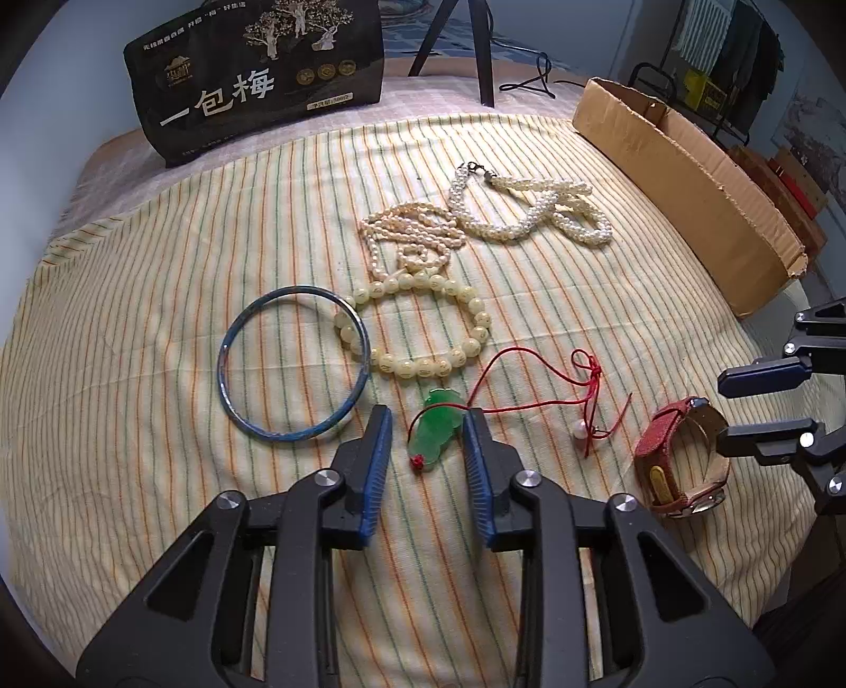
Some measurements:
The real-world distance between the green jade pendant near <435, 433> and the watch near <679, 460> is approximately 12.8 centimetres.
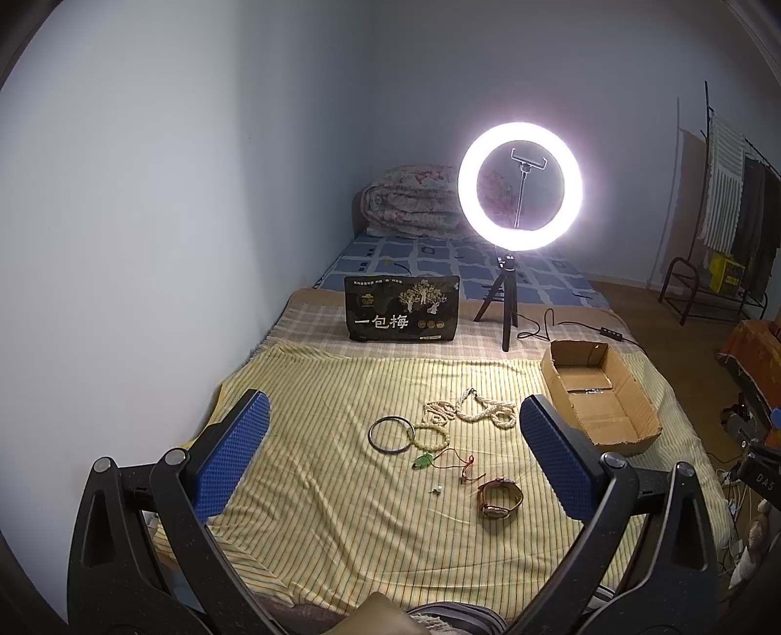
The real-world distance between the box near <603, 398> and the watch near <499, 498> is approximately 31.6 centimetres.
